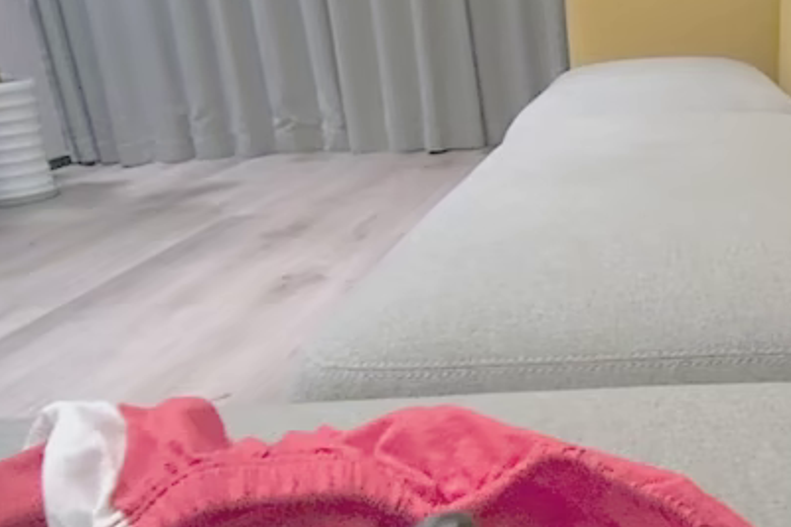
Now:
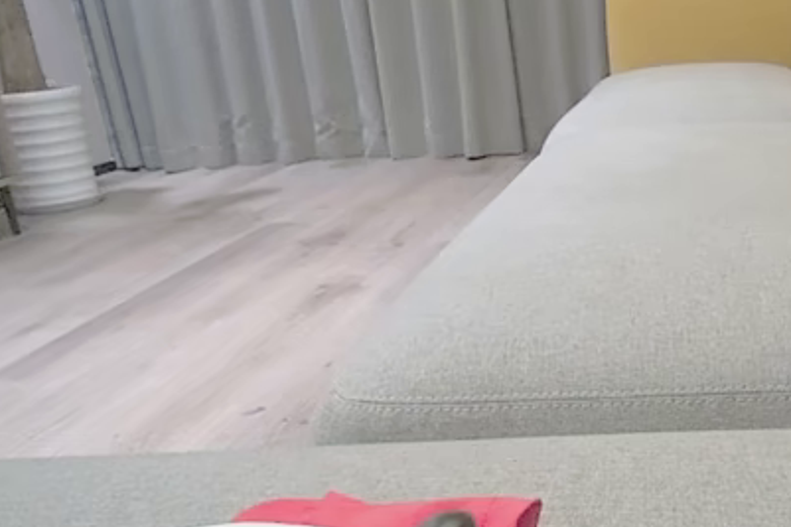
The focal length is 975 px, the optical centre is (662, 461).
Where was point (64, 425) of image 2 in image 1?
[28, 413]
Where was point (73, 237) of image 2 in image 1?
[30, 231]
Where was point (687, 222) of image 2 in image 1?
[645, 202]
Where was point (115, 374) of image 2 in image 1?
[78, 363]
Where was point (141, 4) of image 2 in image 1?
out of view
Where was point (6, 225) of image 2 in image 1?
out of view
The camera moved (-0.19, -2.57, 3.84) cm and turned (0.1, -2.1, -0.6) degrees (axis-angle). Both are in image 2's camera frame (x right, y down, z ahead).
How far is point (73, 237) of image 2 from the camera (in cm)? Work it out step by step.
Match in image 1: (30, 231)
Lens distortion: small
With the camera's turn undone = (30, 231) rotated by (-0.1, 2.1, 0.6) degrees = (82, 232)
Disparity in x = 82 - 73 = 9 px, too small to triangulate
Estimated depth: about 268.8 cm
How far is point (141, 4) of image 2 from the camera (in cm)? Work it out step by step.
Match in image 1: out of view, so can't triangulate
Estimated depth: about 347.9 cm
